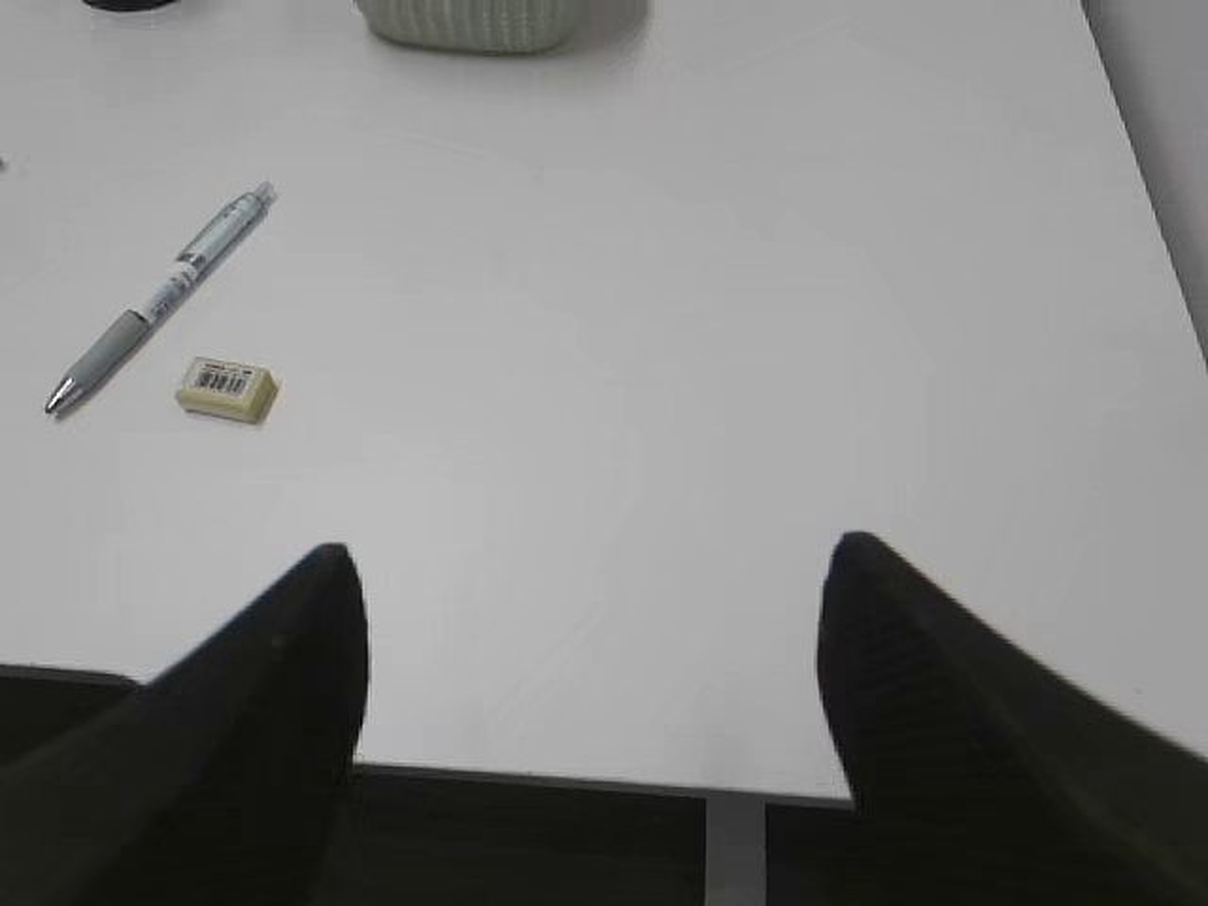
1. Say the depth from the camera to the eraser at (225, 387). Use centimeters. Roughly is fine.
Estimated at 38 cm.
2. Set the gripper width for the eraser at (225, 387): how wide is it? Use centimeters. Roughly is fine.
2 cm wide.
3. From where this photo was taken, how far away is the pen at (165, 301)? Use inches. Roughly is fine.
It's roughly 16 in from the lens.
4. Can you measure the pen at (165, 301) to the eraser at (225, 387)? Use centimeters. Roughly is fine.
Looks like 6 cm.
